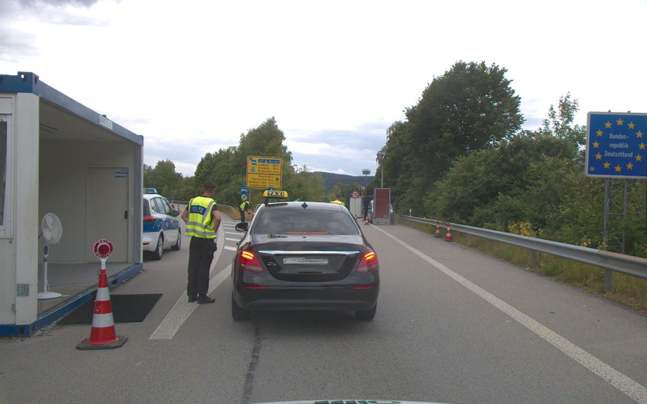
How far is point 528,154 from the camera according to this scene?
24.2 metres

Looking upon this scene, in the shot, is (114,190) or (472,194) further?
(472,194)

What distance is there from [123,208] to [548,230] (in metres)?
13.2

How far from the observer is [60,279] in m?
9.40

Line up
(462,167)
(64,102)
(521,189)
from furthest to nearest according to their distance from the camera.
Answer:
(462,167) → (521,189) → (64,102)

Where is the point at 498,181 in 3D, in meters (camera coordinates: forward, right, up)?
(23.53, 7.36, 0.71)

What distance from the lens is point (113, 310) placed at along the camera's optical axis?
18.9ft

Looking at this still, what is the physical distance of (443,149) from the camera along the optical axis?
40.6m

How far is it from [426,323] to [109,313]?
3773mm

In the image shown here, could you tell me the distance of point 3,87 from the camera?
589cm

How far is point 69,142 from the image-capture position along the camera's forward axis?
1164cm

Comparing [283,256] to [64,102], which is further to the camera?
[64,102]

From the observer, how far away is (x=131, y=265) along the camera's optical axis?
11.7 meters

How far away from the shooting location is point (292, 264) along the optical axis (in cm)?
604

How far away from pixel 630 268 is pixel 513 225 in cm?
883

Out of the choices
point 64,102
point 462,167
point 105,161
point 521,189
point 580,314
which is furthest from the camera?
point 462,167

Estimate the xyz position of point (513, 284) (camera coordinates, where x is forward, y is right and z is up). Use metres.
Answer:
(10.46, 3.55, -1.57)

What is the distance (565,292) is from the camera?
9623mm

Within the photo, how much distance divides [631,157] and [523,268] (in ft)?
11.8

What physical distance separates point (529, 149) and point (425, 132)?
1896cm

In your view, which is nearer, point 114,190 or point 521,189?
point 114,190

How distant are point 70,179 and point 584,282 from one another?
10836 mm

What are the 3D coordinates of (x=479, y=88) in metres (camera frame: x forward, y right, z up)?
(41.23, 11.38, 8.00)
